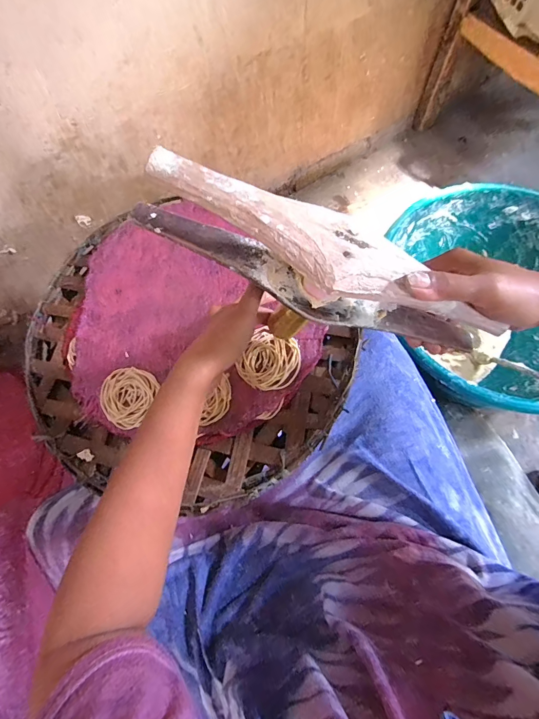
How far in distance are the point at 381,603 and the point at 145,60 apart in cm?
75.7

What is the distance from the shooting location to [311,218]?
0.876 feet

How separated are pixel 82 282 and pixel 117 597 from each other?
0.388m

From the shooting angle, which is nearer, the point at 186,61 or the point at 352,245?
the point at 352,245

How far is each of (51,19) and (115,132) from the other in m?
0.152

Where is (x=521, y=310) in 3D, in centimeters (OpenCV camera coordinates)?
(18.6, -3.6, 27.6)

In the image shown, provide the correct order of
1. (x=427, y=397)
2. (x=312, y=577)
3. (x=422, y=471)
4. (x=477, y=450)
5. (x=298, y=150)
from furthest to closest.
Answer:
(x=298, y=150), (x=477, y=450), (x=427, y=397), (x=422, y=471), (x=312, y=577)

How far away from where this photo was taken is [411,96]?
91.4 cm

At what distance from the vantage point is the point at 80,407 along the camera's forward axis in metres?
0.435

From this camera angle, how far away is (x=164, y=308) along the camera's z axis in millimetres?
478

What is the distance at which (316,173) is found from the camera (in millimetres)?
928

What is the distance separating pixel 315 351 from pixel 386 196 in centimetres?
67.9

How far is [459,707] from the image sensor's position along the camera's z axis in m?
0.234

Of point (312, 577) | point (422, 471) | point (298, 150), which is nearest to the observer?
point (312, 577)

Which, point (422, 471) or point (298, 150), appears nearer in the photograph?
point (422, 471)

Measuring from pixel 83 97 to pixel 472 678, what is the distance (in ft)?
2.522

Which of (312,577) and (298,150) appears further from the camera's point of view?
(298,150)

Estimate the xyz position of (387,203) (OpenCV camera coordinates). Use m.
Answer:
(0.294, -0.389, 0.929)

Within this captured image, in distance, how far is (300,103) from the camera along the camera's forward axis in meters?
0.752

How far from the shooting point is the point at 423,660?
270 mm

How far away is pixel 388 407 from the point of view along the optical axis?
0.508 m

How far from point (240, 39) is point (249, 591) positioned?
80.6cm

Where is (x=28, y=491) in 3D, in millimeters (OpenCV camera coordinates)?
(-426, 234, 661)
